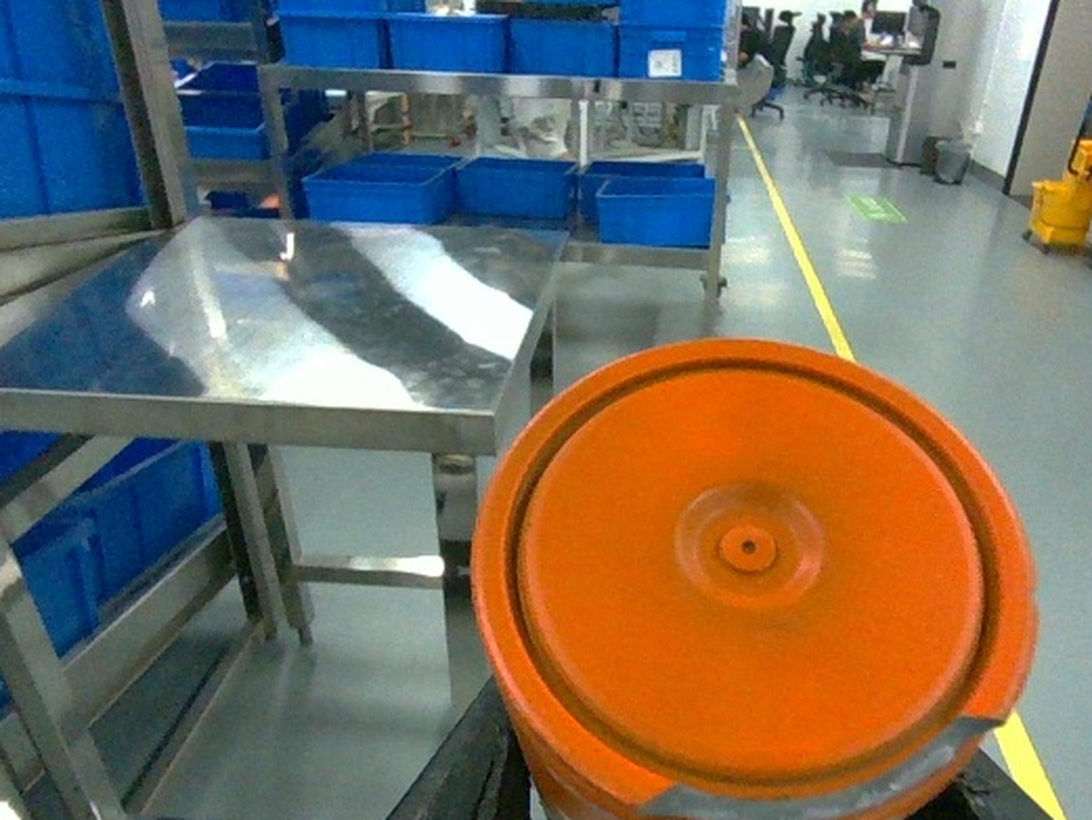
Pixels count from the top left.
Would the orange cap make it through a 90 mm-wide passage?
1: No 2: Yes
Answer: 2
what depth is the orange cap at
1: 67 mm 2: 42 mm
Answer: 1
